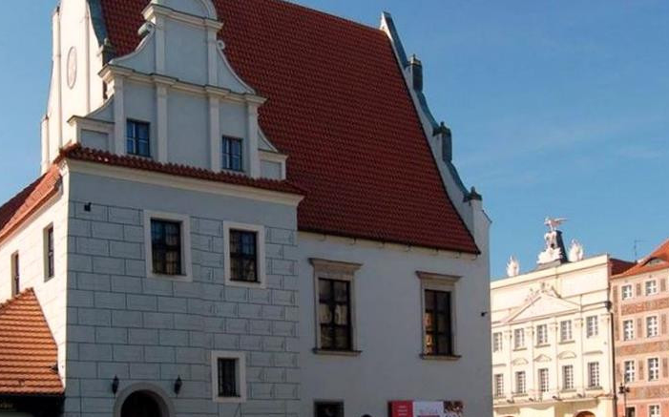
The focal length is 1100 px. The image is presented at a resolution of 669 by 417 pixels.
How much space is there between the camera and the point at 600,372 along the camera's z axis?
72.2m

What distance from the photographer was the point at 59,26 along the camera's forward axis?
1218 inches

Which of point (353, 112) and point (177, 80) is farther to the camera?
point (353, 112)

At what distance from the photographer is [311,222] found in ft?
97.2

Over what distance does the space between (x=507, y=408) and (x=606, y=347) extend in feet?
31.3

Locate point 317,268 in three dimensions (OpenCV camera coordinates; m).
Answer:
(-0.47, 1.63, 29.65)

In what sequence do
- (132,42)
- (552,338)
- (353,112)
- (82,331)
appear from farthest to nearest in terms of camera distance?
(552,338)
(353,112)
(132,42)
(82,331)

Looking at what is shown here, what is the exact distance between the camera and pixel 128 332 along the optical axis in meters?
23.9

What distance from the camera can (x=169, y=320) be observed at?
80.9 ft

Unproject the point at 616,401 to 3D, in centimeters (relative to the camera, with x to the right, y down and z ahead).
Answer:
(1808, 1235, 7075)

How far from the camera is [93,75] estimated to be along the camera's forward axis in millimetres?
28328

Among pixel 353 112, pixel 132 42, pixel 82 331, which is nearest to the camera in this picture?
pixel 82 331

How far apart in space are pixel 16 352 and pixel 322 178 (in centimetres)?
1092

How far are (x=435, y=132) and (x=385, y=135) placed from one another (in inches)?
85.2

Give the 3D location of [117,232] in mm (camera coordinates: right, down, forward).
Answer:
(-4805, 529, 24170)

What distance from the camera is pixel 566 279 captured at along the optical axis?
248 feet

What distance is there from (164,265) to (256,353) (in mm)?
3224

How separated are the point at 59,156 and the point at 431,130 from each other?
50.9 ft

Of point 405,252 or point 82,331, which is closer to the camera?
point 82,331

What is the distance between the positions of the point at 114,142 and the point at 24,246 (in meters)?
4.07

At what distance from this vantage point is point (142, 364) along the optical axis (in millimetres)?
24083

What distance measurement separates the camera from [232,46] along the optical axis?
3203cm

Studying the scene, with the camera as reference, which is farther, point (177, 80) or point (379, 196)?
point (379, 196)
